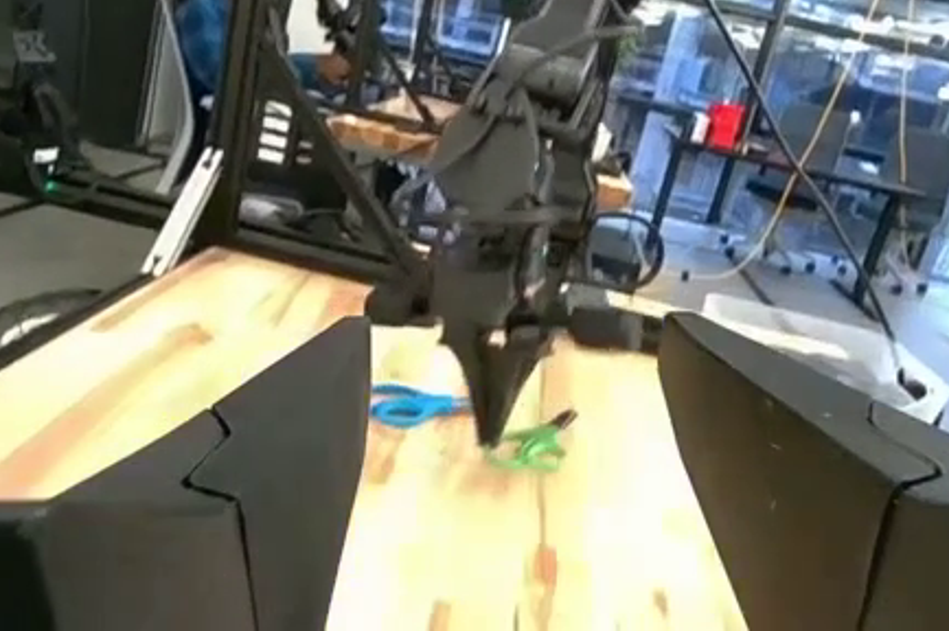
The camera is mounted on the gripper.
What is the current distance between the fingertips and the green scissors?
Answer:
Approximately 44.6 cm.
